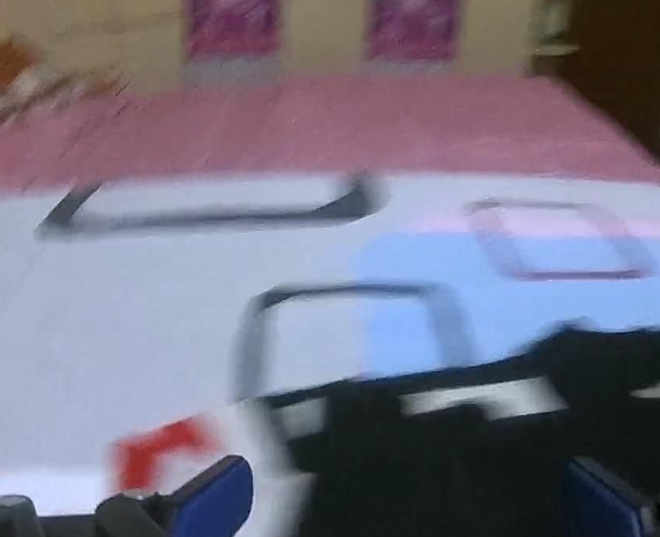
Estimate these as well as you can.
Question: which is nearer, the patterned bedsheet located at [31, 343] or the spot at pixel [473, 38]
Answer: The patterned bedsheet located at [31, 343].

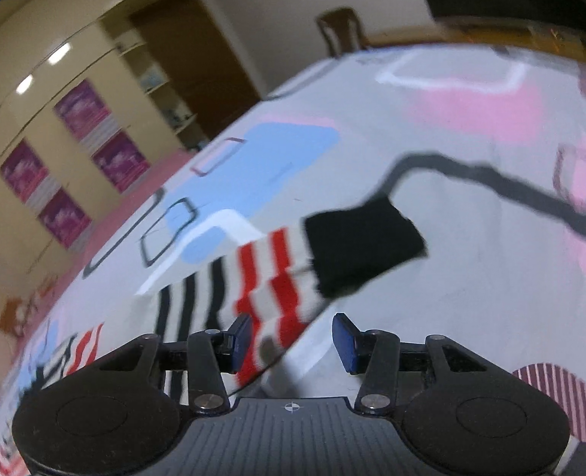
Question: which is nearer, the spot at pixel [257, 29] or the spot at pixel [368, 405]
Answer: The spot at pixel [368, 405].

